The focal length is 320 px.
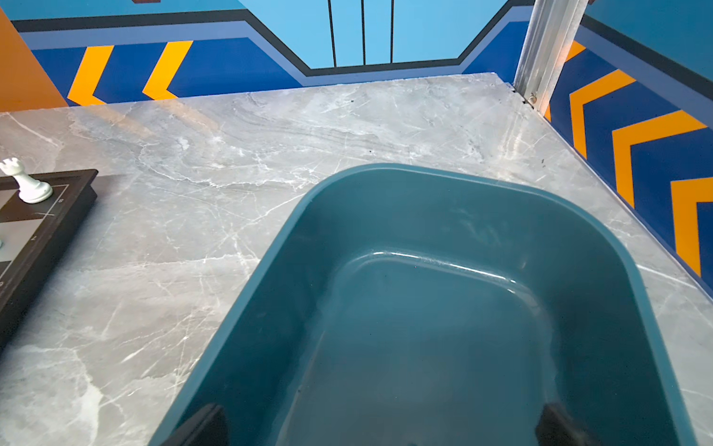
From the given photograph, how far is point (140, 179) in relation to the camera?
1.001 ft

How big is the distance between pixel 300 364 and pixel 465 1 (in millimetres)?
414

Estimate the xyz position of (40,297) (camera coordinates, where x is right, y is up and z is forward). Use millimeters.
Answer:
(-205, -46, 224)

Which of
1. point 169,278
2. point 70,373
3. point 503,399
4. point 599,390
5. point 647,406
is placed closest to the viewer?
point 647,406

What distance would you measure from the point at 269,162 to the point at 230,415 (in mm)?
224

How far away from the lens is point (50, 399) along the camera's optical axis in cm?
18.0

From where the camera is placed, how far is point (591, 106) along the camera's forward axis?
35.6 centimetres

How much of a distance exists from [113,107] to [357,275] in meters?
0.368

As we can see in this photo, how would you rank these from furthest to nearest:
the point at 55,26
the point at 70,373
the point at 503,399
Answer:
the point at 55,26, the point at 70,373, the point at 503,399

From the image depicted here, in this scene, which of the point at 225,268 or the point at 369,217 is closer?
the point at 369,217

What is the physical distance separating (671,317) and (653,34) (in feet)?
0.819

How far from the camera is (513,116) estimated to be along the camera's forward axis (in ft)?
1.148

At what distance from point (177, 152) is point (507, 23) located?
41.1 cm

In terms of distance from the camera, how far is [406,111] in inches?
14.46

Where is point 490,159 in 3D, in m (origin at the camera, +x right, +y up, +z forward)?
(0.130, 0.057, 0.302)

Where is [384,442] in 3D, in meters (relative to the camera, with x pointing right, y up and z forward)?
(0.014, -0.100, 0.151)

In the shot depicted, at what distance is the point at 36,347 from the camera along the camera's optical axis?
201 millimetres

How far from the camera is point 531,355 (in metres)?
0.172

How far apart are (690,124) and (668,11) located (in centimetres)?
9.5

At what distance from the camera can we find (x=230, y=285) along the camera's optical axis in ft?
0.728

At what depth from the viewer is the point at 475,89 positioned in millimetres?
396

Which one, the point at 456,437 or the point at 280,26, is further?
the point at 280,26

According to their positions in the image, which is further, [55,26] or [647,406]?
[55,26]
